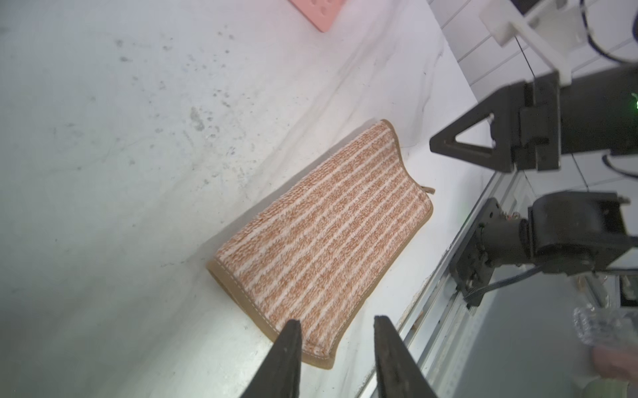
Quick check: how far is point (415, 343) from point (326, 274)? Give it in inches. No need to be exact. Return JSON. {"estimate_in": 6}
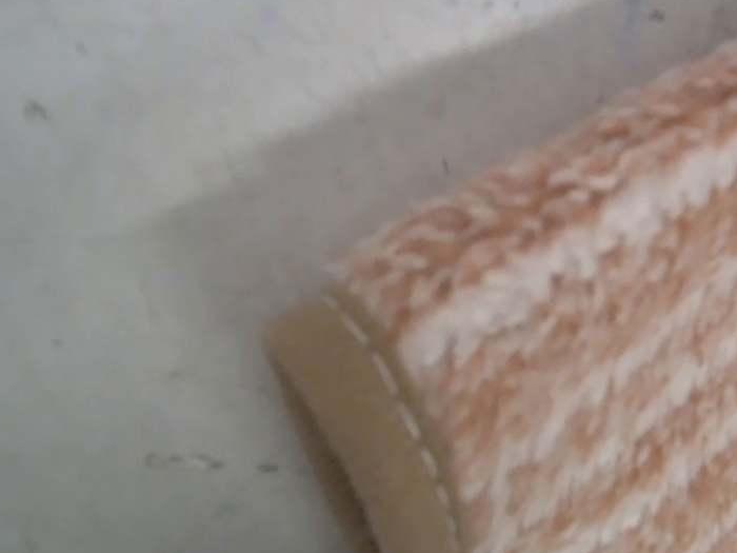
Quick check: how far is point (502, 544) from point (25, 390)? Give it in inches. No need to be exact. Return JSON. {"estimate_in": 2}
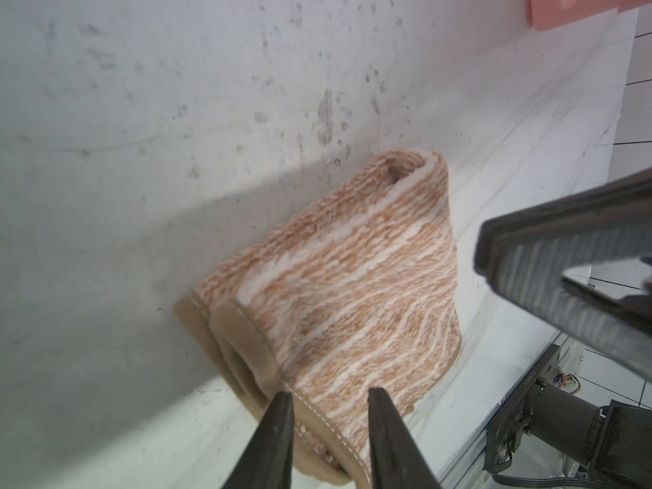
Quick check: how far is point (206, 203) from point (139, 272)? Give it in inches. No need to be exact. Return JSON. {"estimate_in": 1}
